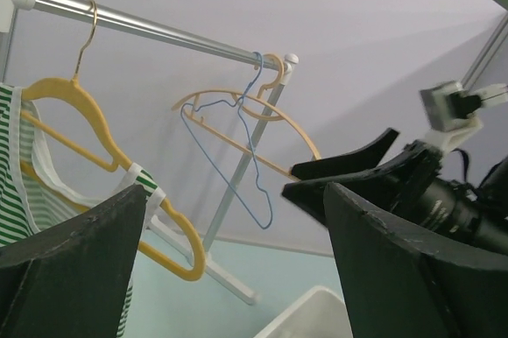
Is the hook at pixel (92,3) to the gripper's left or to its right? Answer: Left.
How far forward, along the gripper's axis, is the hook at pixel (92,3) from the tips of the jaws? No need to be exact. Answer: 234 millimetres.
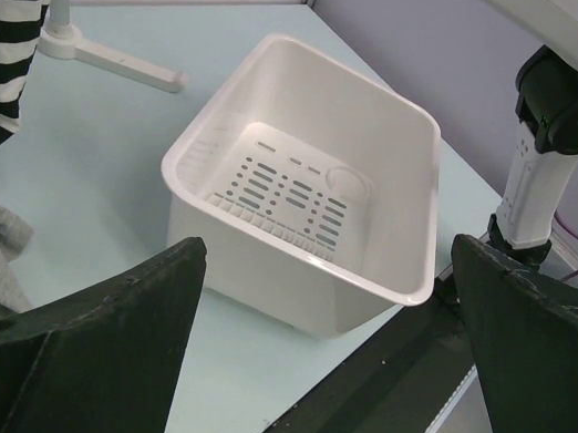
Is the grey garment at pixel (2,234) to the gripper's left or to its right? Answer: Left.
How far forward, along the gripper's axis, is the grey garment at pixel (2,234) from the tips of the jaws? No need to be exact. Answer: 154 millimetres.
